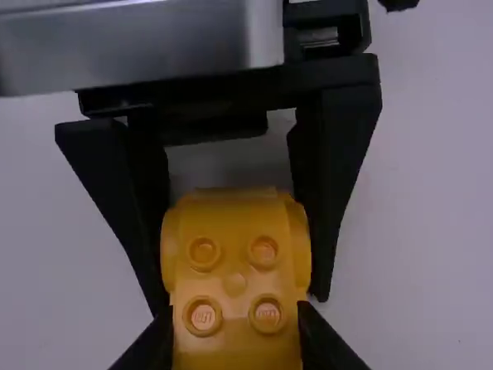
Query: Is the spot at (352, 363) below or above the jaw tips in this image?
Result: Below.
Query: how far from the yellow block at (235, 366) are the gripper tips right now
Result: 1.6 centimeters.
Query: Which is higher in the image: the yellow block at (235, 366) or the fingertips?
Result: The fingertips.
